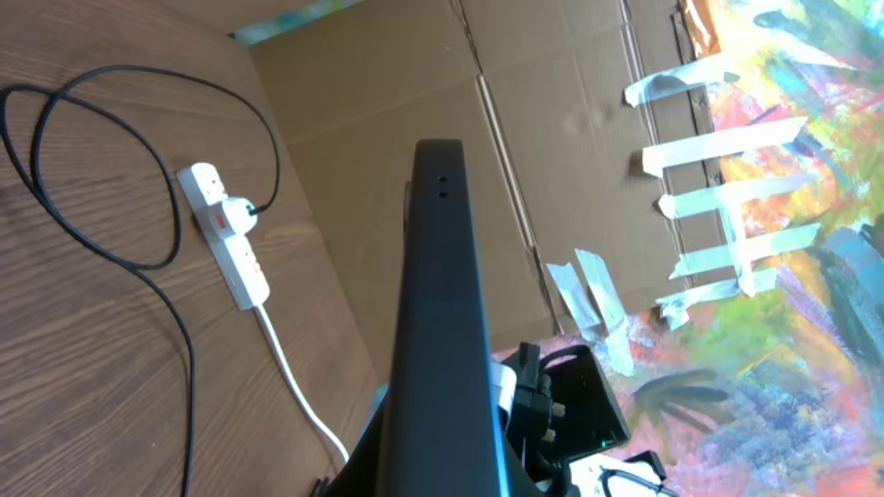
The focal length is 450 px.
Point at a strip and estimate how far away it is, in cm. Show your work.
Location: (725, 142)
Edges: (644, 164), (800, 129)
Size in pixels = √((800 − 644)² + (164 − 129)²) = 160 px
Real size ≈ 32.6 cm
Depth = focal length × real size ÷ size in pixels = 450 × 32.6 ÷ 160 = 91.7 cm
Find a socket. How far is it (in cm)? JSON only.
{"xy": [198, 178], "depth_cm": 58.3}
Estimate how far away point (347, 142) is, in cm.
97.9
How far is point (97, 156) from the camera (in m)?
0.465
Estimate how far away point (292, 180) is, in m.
0.962
